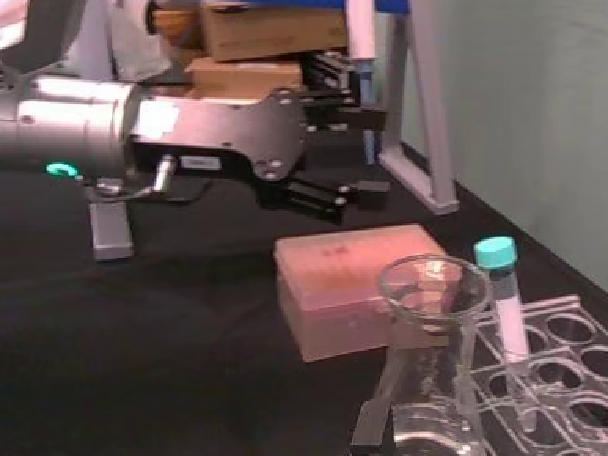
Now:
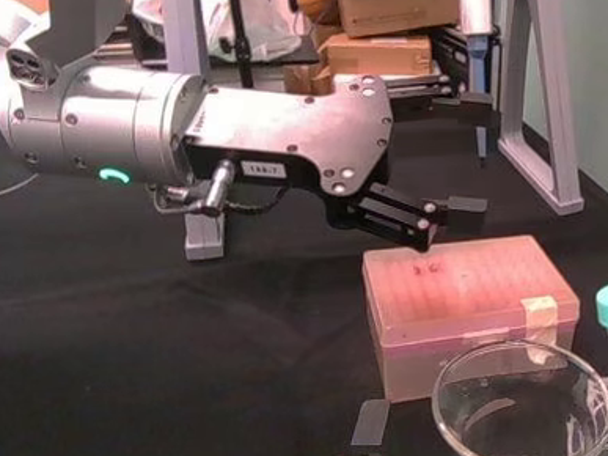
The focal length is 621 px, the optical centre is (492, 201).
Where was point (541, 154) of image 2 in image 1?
[419, 165]
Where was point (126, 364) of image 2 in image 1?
[54, 347]
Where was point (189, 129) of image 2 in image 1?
[133, 129]
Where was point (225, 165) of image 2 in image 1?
[168, 159]
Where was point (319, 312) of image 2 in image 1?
[233, 297]
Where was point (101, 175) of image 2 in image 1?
[48, 169]
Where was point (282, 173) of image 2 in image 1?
[217, 165]
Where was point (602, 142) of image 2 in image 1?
[470, 162]
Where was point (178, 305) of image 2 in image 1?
[95, 298]
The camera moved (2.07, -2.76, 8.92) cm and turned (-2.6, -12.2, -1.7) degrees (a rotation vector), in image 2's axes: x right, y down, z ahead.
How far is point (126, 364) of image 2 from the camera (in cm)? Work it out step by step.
Match in image 1: (54, 347)
Lens distortion: small
Corrected for the turn = (54, 347) rotated by (2.6, 12.2, 1.7) degrees = (228, 293)
Shift in x = 228 - 126 = 102 px
Pixels from centre = 228 - 492 = -264 px
Depth = (focal length * move right - pixels from centre * move ahead) / shift = (621 * 2.07 - (-264) * 8.92) / 102 = (1285.47 - (-2354.88)) / 102 = 3640.35 / 102 = 35.7 cm
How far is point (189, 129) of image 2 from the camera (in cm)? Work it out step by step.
Match in image 1: (133, 129)
Lens distortion: small
Corrected for the turn = (133, 129) rotated by (2.6, 12.2, 1.7) degrees = (293, 100)
Shift in x = 293 - 189 = 104 px
Pixels from centre = 293 - 492 = -199 px
Depth = (focal length * move right - pixels from centre * move ahead) / shift = (621 * 2.07 - (-199) * 8.92) / 104 = (1285.47 - (-1775.08)) / 104 = 3060.55 / 104 = 29.4 cm
